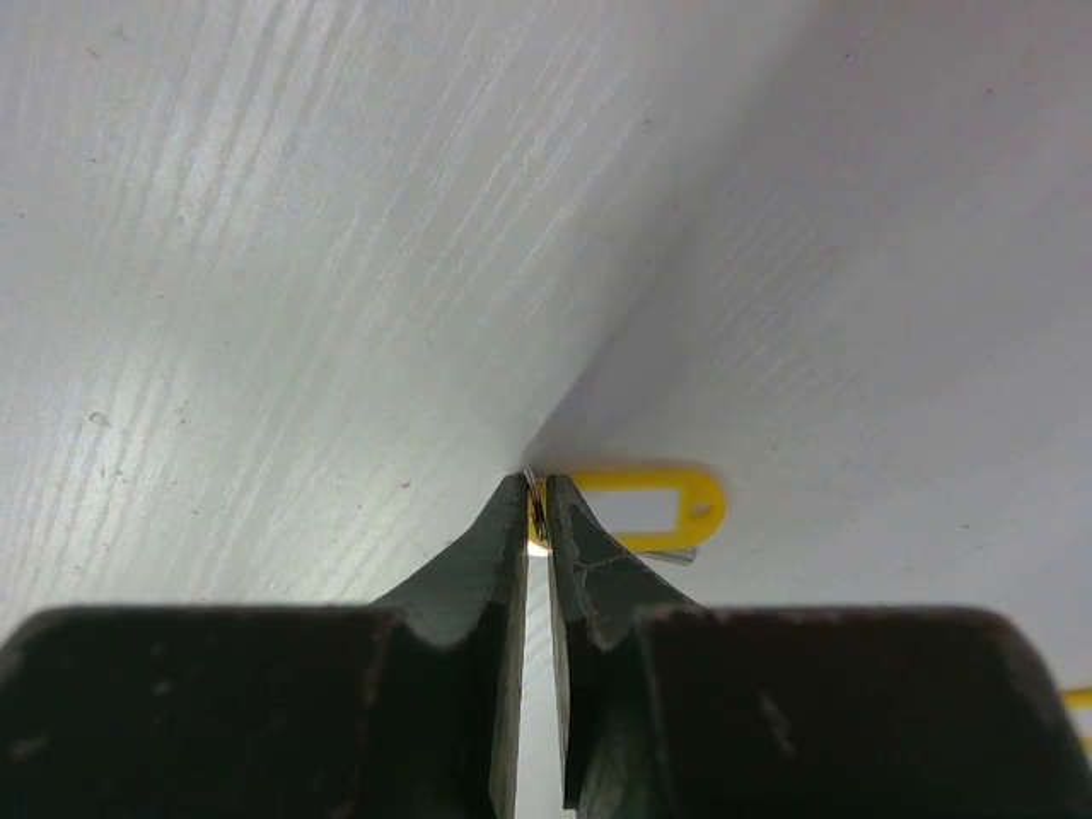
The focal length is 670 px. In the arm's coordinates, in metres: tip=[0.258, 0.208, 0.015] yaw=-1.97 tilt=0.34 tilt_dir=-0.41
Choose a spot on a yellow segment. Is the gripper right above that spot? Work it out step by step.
Yellow segment: at (703, 504)
Spot straight below the gripper: (537, 470)
Error right in the picture: about 0.040 m
Error up in the picture: about -0.010 m
Picture right, in the arm's axes = (cos(yaw), sin(yaw)) = (cos(-1.97), sin(-1.97)) = (-0.389, -0.921)
Picture up, in the arm's axes = (-sin(yaw), cos(yaw)) = (0.921, -0.389)
Move = error right * picture right + error up * picture up = 0.040 * (-0.389, -0.921) + (-0.010) * (0.921, -0.389) = (-0.025, -0.033) m
Goal = tip + move = (0.258, 0.208) + (-0.025, -0.033) = (0.233, 0.175) m
Distance to move = sqrt((-0.025)^2 + (-0.033)^2) = 0.041 m
Lined up (within 0.02 m)? 0.041 >= 0.02, so no
